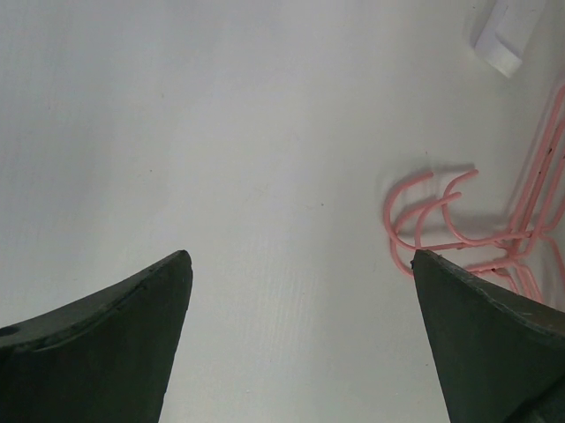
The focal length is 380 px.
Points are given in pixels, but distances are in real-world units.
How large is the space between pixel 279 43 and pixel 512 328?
0.232 m

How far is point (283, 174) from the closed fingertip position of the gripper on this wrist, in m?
0.119

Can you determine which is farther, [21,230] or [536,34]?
[536,34]

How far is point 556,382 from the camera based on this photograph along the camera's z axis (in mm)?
62

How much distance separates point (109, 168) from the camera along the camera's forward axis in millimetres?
238

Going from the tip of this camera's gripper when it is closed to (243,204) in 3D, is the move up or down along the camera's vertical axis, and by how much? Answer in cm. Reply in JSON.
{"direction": "up", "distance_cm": 2.3}

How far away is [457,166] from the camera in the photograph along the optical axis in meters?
0.285

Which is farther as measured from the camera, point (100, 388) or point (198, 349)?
point (198, 349)

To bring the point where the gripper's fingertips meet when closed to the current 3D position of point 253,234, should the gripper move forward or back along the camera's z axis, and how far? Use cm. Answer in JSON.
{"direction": "forward", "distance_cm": 10.7}

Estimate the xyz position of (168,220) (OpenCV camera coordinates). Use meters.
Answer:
(-0.072, 0.006, 0.246)

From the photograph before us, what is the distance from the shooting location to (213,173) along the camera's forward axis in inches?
9.85

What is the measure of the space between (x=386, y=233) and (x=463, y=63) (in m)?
0.146

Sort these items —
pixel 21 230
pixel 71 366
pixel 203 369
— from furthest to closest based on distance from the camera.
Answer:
1. pixel 203 369
2. pixel 21 230
3. pixel 71 366

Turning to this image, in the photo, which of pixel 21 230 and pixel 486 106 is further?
pixel 486 106

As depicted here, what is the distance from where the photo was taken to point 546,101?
29.9cm

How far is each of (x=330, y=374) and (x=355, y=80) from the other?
21.1cm

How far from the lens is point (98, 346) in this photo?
8.4 centimetres

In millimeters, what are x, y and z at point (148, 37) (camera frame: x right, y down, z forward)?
(-83, -108, 240)

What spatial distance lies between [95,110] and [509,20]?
296mm

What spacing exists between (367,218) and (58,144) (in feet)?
0.668

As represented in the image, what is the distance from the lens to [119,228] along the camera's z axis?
0.789 ft

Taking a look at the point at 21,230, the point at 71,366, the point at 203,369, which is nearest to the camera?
the point at 71,366

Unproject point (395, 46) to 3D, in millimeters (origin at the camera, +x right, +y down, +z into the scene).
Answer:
(83, -121, 272)

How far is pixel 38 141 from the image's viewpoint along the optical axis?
0.757 ft

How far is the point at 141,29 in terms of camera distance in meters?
0.240

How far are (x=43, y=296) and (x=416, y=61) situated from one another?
29.4 centimetres

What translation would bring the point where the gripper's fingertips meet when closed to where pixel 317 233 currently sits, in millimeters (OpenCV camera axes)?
(17, -3, 116)
